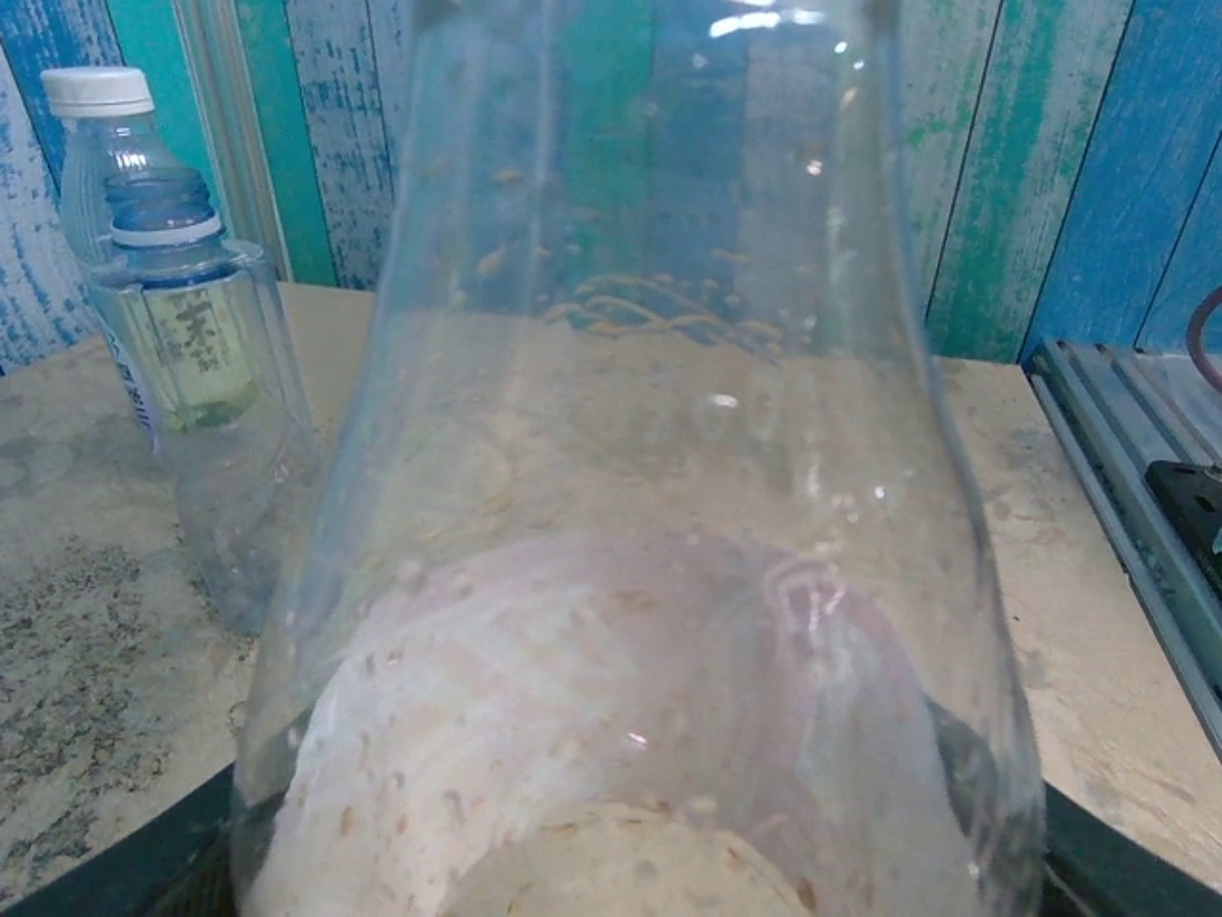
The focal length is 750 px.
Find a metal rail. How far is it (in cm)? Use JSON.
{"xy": [1127, 478], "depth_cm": 42.8}
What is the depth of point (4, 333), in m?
0.532
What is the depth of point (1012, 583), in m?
0.352
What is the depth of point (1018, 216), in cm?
57.0
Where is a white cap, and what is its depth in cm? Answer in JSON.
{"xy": [96, 88], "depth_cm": 32.1}
